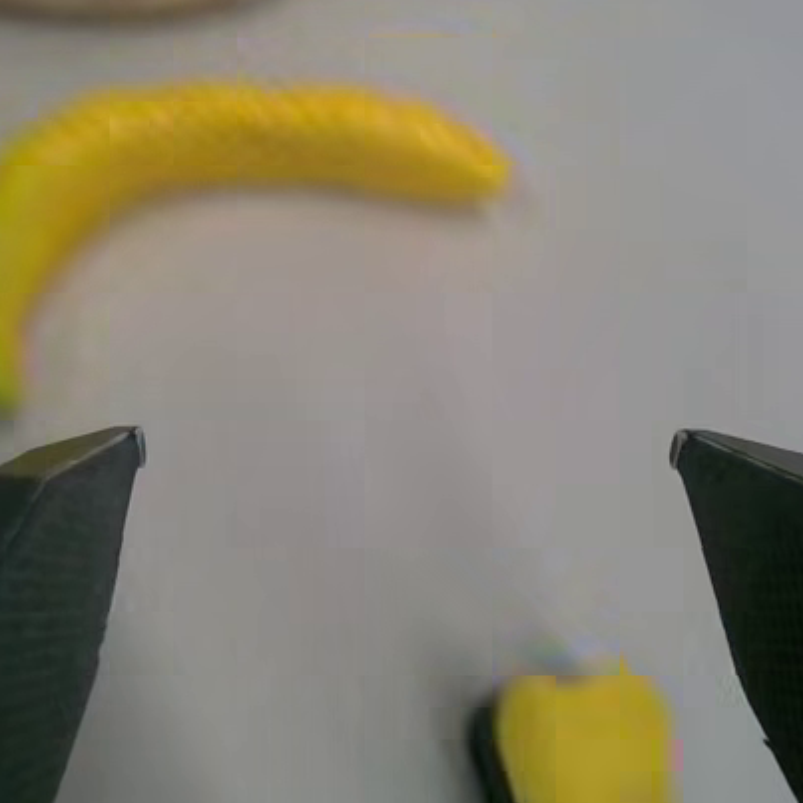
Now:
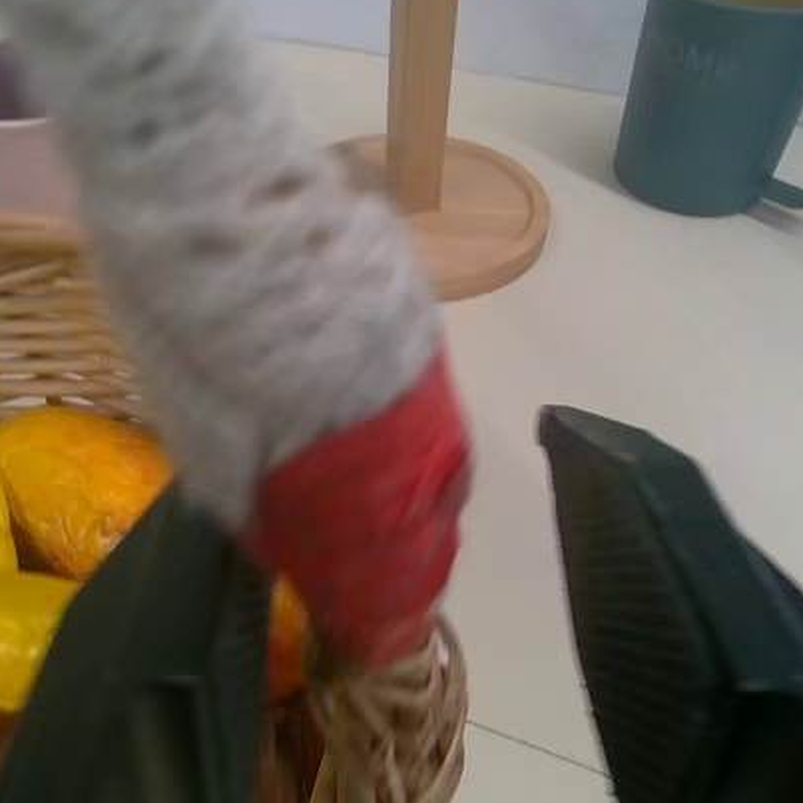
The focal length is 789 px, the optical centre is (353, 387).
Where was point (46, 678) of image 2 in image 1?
on the gripper
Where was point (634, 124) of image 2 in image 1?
out of view
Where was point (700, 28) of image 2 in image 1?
out of view
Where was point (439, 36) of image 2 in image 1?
out of view
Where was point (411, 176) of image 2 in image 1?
out of view
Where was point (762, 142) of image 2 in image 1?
out of view
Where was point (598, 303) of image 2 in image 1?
out of view
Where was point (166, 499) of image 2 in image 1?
on the gripper
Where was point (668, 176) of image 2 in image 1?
out of view
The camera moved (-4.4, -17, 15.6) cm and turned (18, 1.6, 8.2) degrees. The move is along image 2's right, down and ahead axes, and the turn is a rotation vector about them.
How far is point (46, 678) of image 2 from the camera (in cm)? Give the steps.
Match in image 1: it moves with the camera, so can't triangulate
Depth by eye ≈ 6.1 cm
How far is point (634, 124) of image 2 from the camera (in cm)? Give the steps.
Match in image 1: out of view, so can't triangulate
Depth by eye ≈ 38.3 cm
